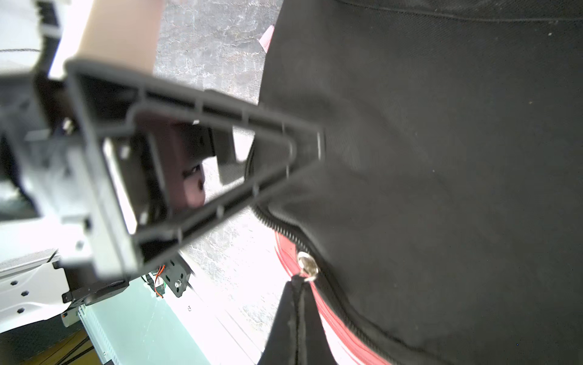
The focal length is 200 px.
Operator: How far is the point at (378, 44) to the point at (226, 29)?
[A] 24.9 centimeters [B] 62.8 centimeters [C] 39.6 centimeters [D] 99.7 centimeters
Robot: [A]
Operator: Work out how far the point at (140, 348) is from the point at (206, 275).
[A] 37.9 centimeters [B] 23.0 centimeters
Robot: [A]
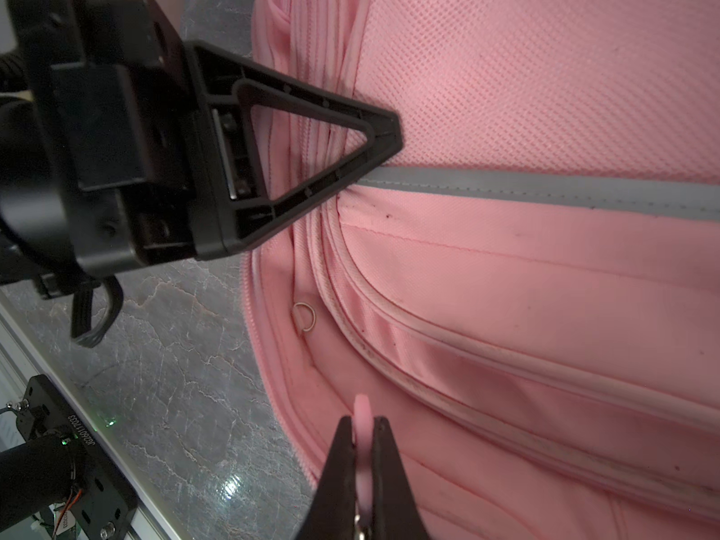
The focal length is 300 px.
Operator: How far is the point at (558, 271) to the grey strip located at (576, 191)?
[A] 1.4 centimeters [B] 2.7 centimeters
Robot: [B]
Operator: Work out how far the point at (329, 74) is from the point at (282, 514).
[A] 48.7 centimeters [B] 29.3 centimeters
Robot: [B]
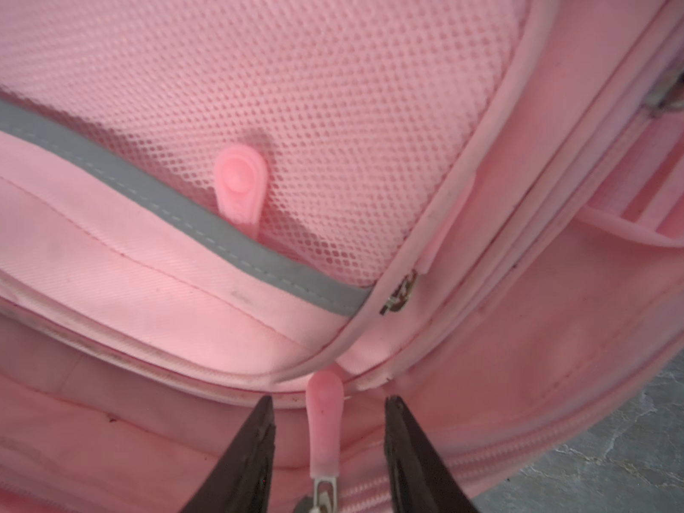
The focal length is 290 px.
Operator: How far is the point at (269, 186) to the grey strip located at (158, 208)?
[A] 3.2 centimeters [B] 1.4 centimeters [C] 2.1 centimeters
Robot: [A]
Operator: Work out how far the point at (246, 32) is from the point at (650, 480).
[A] 29.0 centimeters [B] 13.2 centimeters [C] 19.6 centimeters [D] 43.0 centimeters
Robot: [A]
